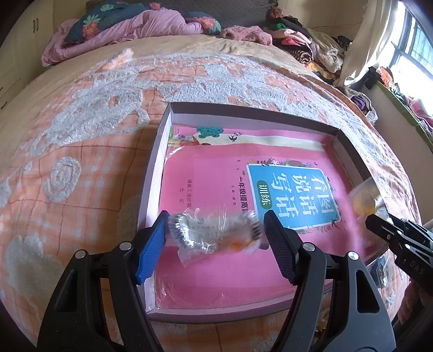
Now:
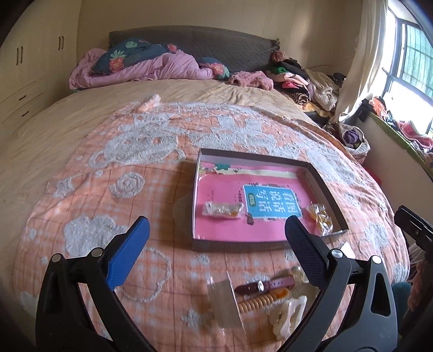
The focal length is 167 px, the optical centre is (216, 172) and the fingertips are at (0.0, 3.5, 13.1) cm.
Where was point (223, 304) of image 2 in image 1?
out of view
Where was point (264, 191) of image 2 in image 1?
[284, 176]
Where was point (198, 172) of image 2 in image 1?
[165, 144]
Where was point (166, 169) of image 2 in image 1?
[112, 145]
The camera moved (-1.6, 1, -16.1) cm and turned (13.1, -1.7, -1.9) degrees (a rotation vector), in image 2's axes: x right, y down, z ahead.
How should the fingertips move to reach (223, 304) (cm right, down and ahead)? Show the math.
Same point in image 1: out of view, so can't triangulate
Depth by eye: about 15.9 cm
Right of the camera: about 0.9 cm
Down from the camera: about 16.2 cm
Offset = (right, down, depth) - fingertips = (0.9, 16.2, 15.9) - (0.0, 3.5, 13.1) = (0.9, 12.7, 2.8) cm
Is that point where the fingertips would close? no
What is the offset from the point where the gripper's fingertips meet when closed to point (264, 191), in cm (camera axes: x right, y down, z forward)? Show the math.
Same point in image 1: (284, 176)
Lens distortion: small
Corrected for the turn = (284, 176) rotated by (-13.1, 1.7, 1.9) degrees = (291, 218)
Shift in x = 291 - 264 = 27 px
Pixels from centre = 291 - 216 = 75 px
Depth = (focal length * move right - pixels from centre * move ahead) / shift = (167 * (-1.6) - 75 * (-16.1)) / 27 = (-267.2 - (-1207.5)) / 27 = 940.3 / 27 = 34.8 cm
Right of the camera: about 10.5 cm
Down from the camera: about 4.1 cm
Offset = (right, down, depth) - fingertips = (10.5, 4.1, 34.8) - (0.0, 3.5, 13.1) = (10.5, 0.6, 21.7) cm
Is that point where the fingertips would close? no
